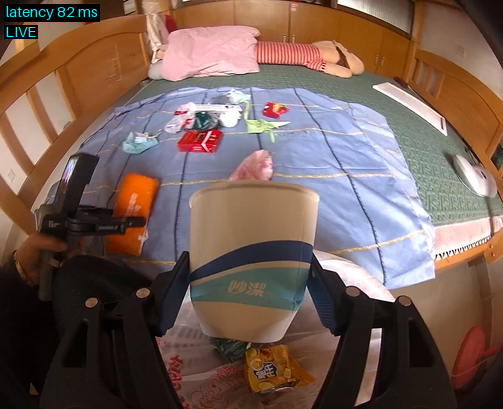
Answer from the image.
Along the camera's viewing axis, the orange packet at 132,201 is 11.1 inches out.
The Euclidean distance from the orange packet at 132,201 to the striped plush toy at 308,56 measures 44.7 inches.
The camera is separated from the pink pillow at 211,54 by 28.4 inches.
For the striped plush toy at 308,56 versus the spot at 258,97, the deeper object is the striped plush toy at 308,56.
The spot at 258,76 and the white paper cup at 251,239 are 34.8 inches apart.
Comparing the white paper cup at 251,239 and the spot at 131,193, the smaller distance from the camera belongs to the white paper cup at 251,239.
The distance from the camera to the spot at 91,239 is 10.9 inches.
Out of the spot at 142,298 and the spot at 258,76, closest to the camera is the spot at 142,298.
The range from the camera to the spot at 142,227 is 11.0 inches.
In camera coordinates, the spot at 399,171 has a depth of 14.4 inches.
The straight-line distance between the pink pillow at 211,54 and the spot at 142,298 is 40.4 inches.
